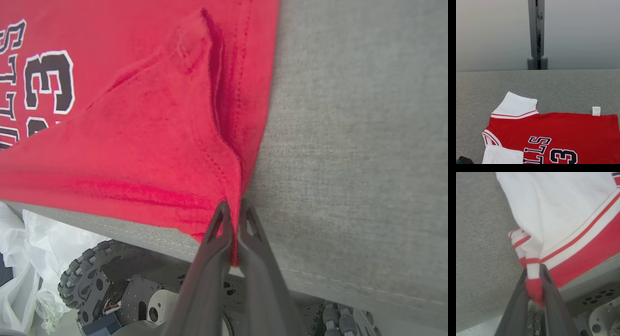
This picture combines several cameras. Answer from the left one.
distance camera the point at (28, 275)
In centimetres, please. 87.0cm
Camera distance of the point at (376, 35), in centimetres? 8.1cm
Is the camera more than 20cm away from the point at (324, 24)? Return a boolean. False
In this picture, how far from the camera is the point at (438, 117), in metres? 0.072m
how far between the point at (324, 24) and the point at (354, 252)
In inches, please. 3.5in
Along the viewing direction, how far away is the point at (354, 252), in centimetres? 8.5cm
